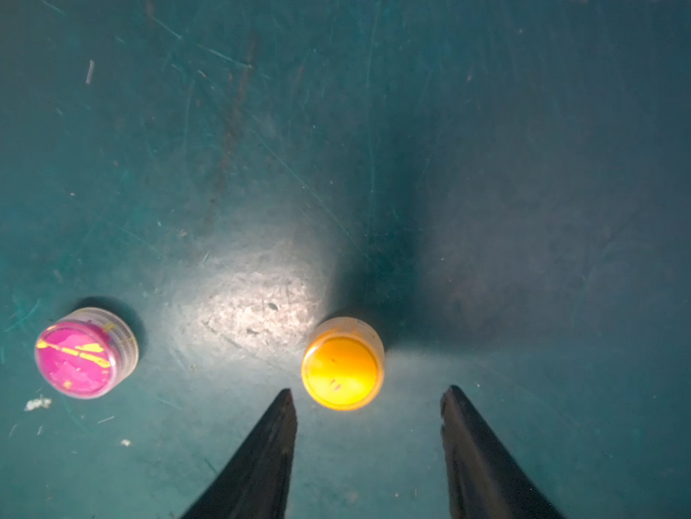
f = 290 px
How wide must the gripper open to fit around the pink lid, in cm? -> 3.2
